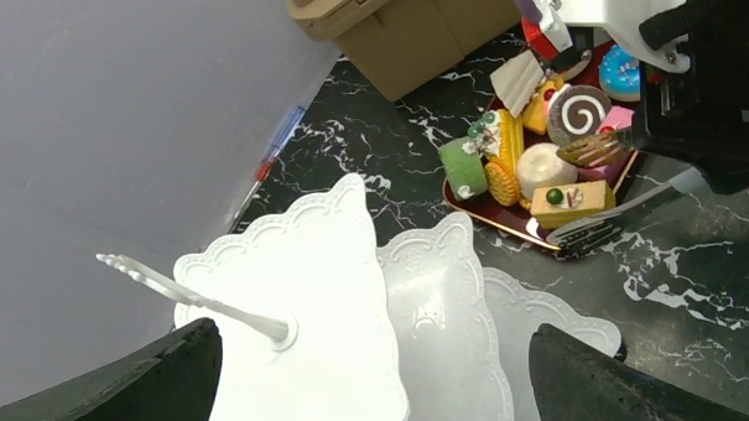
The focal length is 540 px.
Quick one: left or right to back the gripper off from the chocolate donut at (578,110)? left
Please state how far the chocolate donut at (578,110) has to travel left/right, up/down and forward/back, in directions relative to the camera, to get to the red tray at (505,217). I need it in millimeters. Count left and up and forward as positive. 60, -96, 40
